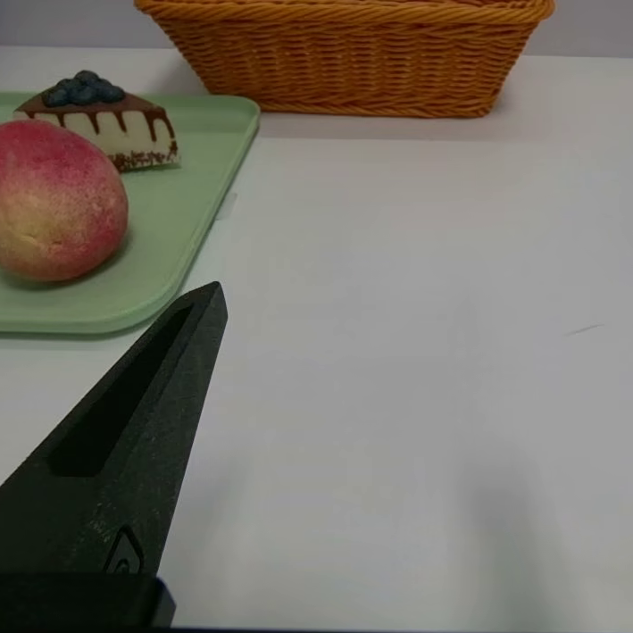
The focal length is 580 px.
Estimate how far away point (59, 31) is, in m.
0.578
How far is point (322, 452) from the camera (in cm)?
22.3
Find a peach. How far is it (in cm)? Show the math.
Location: (43, 197)
Edge pixels: (22, 120), (64, 279)
Apparent span = √((64 − 22)² + (279 − 120)²) = 164 px
Real span ≈ 7.4 cm
Depth = focal length × real span / apparent span = 580 × 7.4 / 164 = 26.2 cm
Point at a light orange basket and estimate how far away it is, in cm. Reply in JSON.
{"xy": [320, 56], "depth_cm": 41.8}
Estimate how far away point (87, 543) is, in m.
0.065
